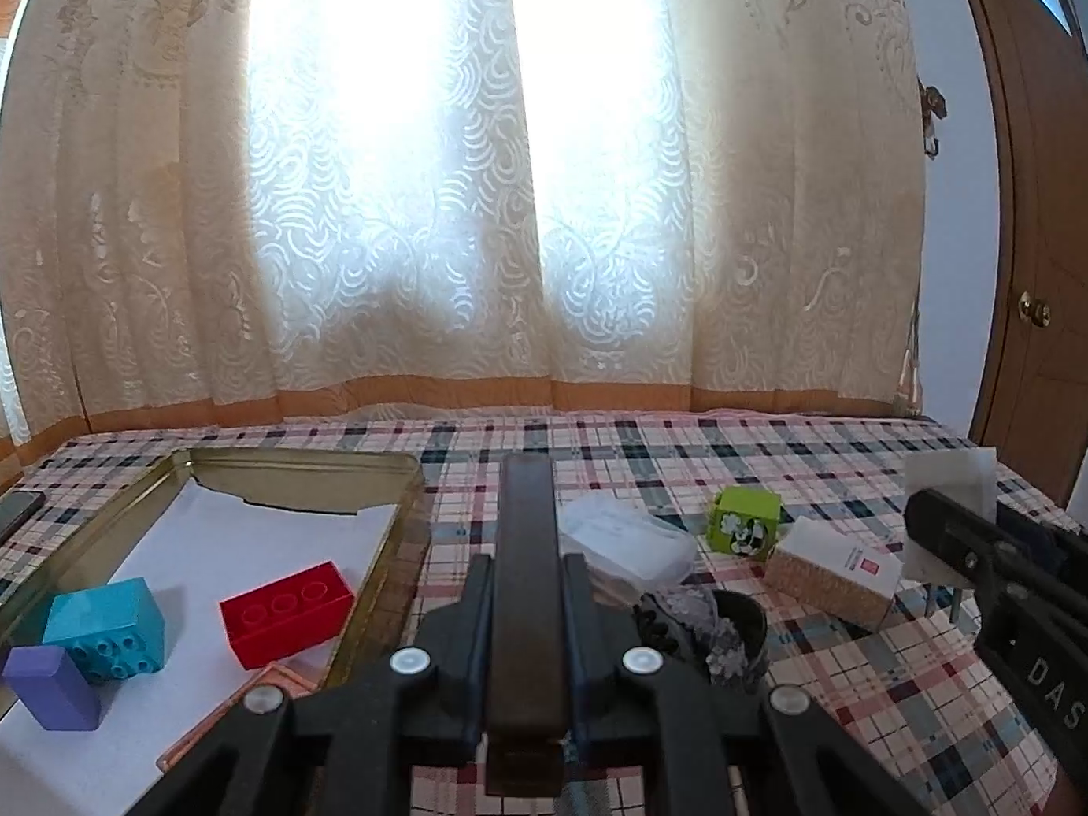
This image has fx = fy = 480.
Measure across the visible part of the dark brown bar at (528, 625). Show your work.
Actual size: about 1.4 cm
Opposite edges: (492, 625), (562, 625)
Size in pixels = 562 - 492 = 70 px
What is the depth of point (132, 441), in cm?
41.5
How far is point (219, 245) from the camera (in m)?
0.358
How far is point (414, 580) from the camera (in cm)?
24.7
